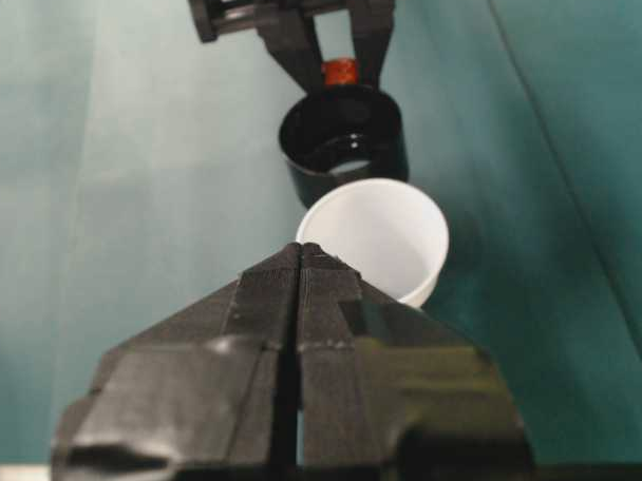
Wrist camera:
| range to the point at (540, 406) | 34 centimeters |
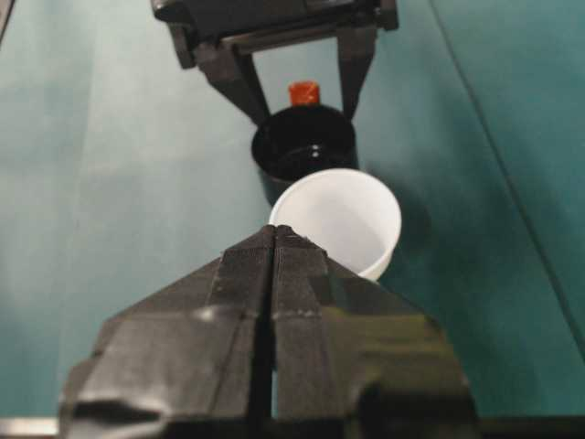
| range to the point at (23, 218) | 48 centimeters |
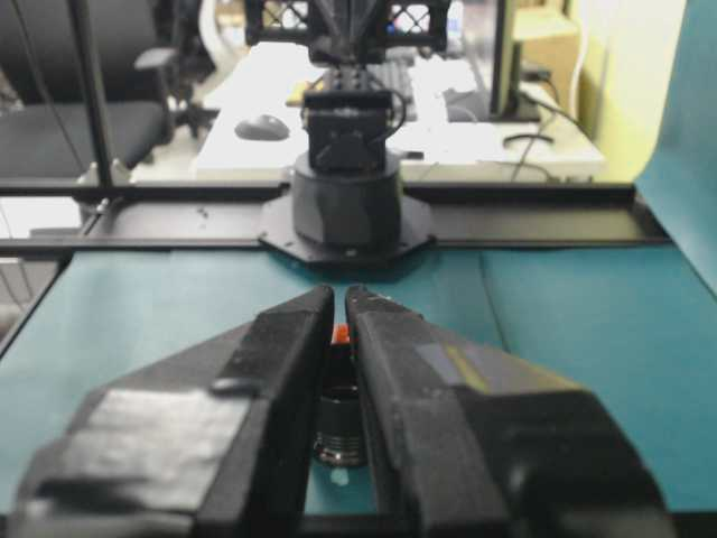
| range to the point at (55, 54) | 201 centimeters |
